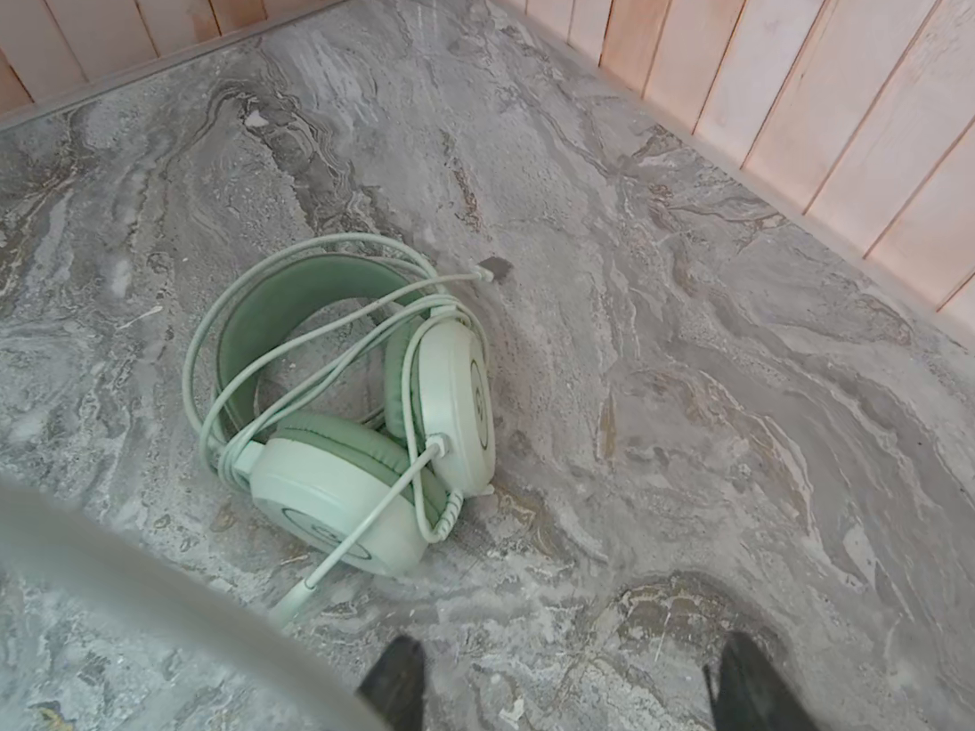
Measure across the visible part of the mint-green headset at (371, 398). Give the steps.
True size ≈ 16.0 cm
Edges: (209, 466), (484, 352)
Apparent size = √((484 - 209)² + (466 - 352)²) = 298 px
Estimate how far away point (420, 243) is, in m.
0.49
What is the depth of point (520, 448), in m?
0.41
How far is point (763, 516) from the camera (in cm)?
40.4
